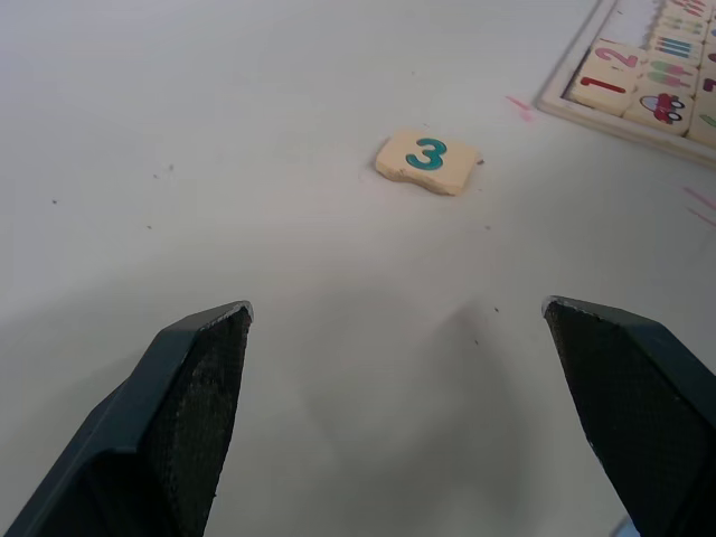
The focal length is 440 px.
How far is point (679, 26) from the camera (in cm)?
26.7
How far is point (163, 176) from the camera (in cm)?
15.7
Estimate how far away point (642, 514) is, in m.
0.068
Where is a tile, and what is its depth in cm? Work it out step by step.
Position in the image: (416, 157)
Opposite edges: (383, 148), (470, 174)
Size in pixels = √((470 - 383)² + (174 - 148)²) = 91 px
True size ≈ 3.5 cm
Distance from the camera = focal length · true size / size in pixels = 440 · 3.5 / 91 = 16.9 cm
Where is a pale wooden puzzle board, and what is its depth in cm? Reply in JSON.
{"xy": [622, 21], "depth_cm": 27.2}
